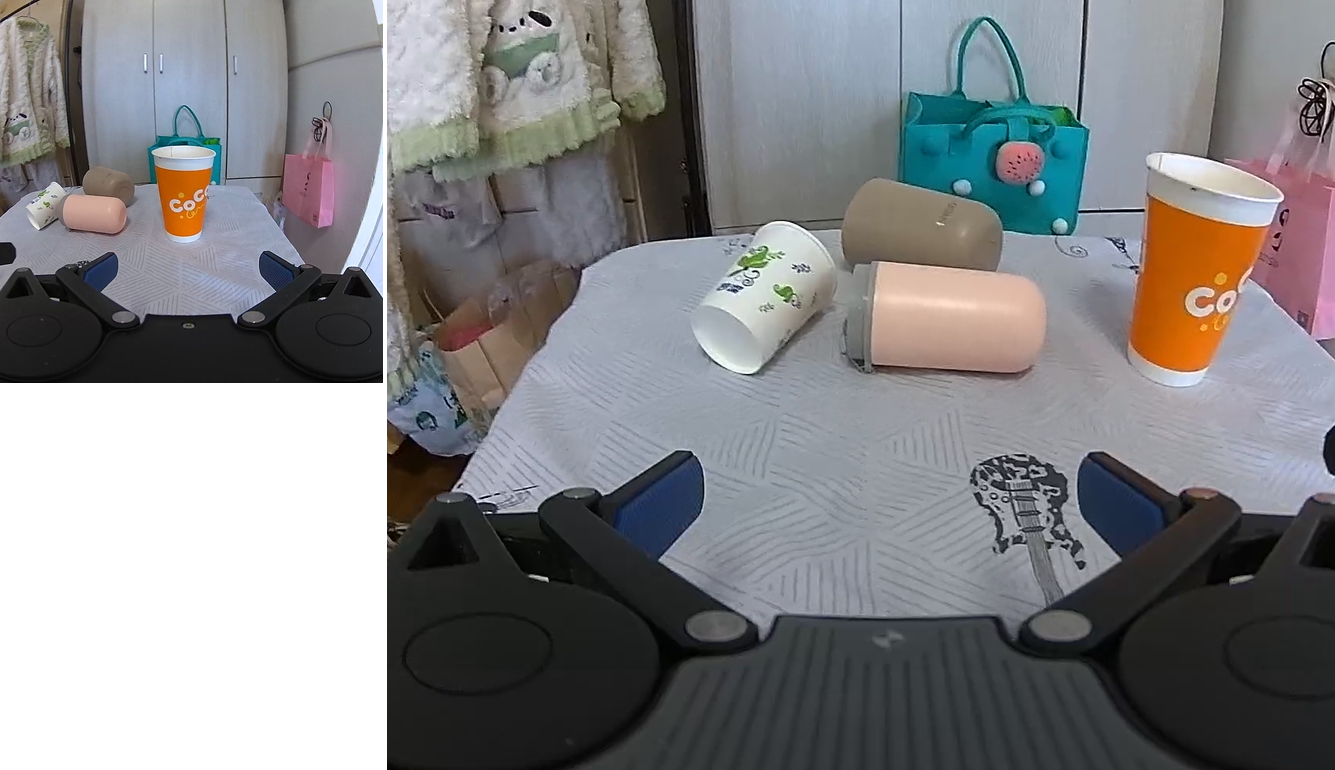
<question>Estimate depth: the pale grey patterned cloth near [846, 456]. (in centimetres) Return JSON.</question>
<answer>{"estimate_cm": 29.6}</answer>
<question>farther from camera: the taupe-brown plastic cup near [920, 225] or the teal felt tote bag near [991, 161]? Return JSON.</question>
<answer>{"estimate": "teal felt tote bag"}</answer>
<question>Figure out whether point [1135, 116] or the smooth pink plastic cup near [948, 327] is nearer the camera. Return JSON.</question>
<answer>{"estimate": "smooth pink plastic cup near [948, 327]"}</answer>
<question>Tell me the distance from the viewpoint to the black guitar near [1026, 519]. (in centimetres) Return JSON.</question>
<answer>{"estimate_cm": 26.2}</answer>
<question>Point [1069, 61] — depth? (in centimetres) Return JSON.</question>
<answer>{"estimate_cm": 90.2}</answer>
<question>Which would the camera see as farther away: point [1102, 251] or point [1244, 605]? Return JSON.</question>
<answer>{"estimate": "point [1102, 251]"}</answer>
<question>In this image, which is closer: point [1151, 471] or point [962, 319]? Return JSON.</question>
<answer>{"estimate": "point [1151, 471]"}</answer>
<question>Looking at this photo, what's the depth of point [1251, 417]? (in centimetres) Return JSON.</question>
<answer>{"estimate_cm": 30.9}</answer>
